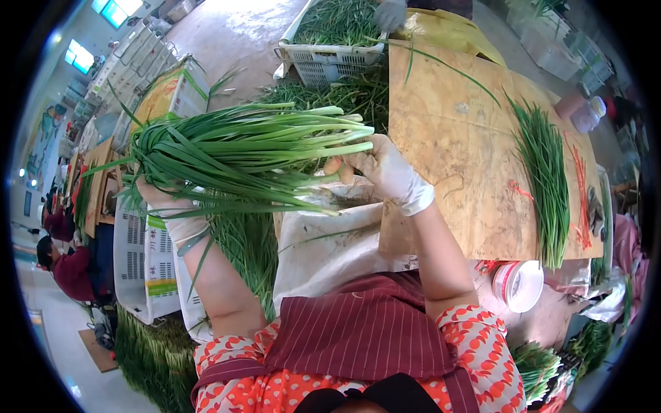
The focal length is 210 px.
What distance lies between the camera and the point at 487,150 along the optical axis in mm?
374

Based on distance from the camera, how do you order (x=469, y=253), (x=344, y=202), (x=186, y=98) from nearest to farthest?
(x=469, y=253) < (x=344, y=202) < (x=186, y=98)

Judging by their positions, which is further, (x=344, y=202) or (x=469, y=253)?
(x=344, y=202)

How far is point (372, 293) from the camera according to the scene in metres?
0.27

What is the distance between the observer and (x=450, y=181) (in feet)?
1.24

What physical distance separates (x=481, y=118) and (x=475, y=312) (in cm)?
43.6

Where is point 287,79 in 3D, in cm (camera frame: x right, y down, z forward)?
(-26.2, -73.5, 105.2)

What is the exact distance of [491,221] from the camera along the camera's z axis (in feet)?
1.13

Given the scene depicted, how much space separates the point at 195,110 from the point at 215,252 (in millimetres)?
1198

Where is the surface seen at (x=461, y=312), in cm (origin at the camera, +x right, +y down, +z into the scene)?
(16.1, 13.4, 20.5)

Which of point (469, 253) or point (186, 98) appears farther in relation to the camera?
point (186, 98)

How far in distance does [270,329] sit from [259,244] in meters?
0.46

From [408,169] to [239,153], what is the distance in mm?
190

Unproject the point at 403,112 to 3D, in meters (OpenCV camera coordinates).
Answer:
(0.156, -0.208, 0.421)

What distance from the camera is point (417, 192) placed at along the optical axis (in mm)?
230

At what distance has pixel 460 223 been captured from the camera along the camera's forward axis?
0.36 meters

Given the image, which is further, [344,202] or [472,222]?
[344,202]

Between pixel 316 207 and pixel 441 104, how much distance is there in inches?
15.59

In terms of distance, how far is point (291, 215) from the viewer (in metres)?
0.46

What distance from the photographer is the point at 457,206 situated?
365 mm

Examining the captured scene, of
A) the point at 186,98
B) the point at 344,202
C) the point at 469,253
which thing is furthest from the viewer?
the point at 186,98

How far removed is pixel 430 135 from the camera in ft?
1.32

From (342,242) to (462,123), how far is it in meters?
0.39
